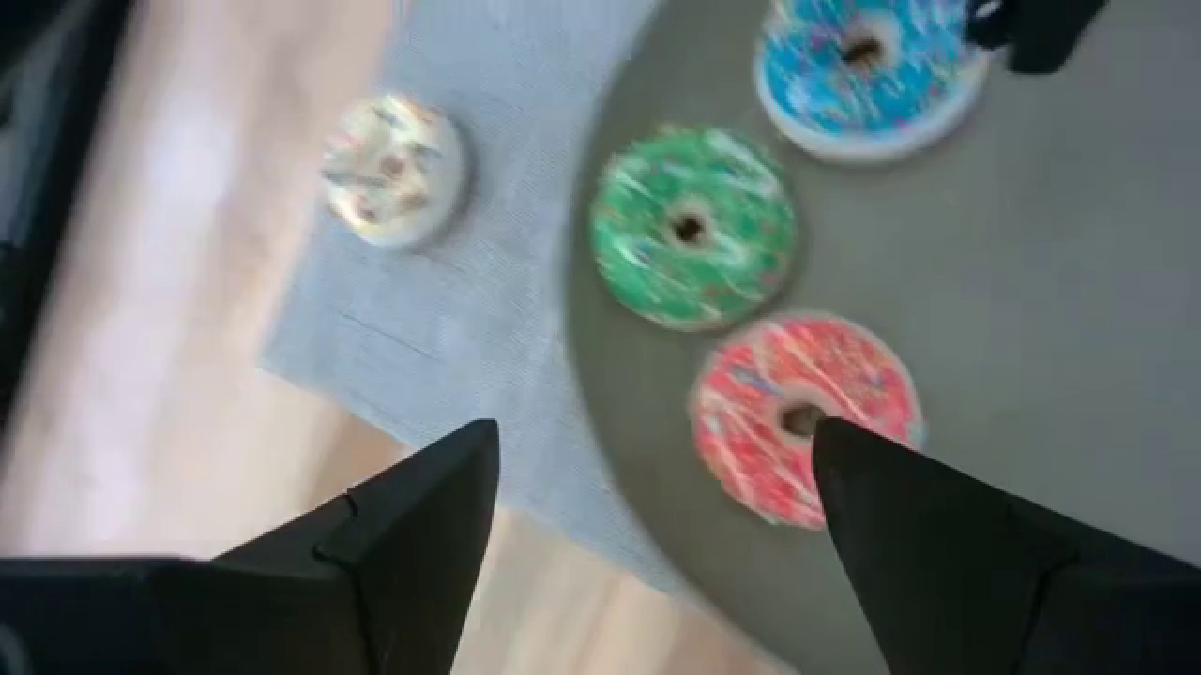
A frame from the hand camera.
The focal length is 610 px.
**Question:** To grasp the green donut at (695, 227), what opening width is needed?
a) 4.6 cm
b) 2.5 cm
**Answer:** a

